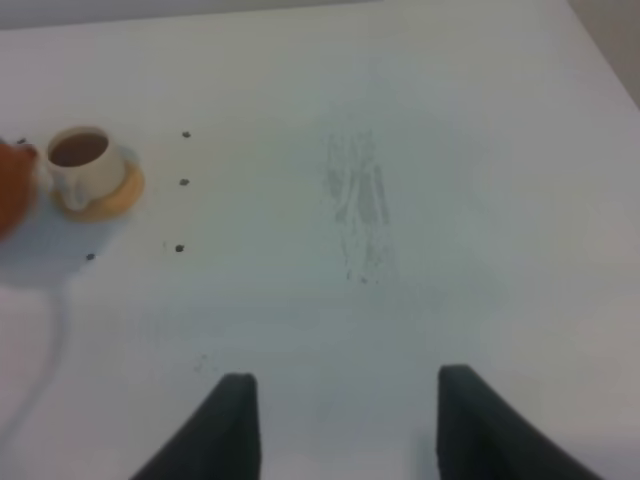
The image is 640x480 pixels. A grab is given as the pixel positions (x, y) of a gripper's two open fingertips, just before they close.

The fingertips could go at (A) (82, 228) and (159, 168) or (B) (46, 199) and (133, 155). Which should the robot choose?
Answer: B

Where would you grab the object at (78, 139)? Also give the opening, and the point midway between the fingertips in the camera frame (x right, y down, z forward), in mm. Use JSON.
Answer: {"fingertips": [[43, 192], [137, 159]], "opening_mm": 76, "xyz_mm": [-182, -55, 488]}

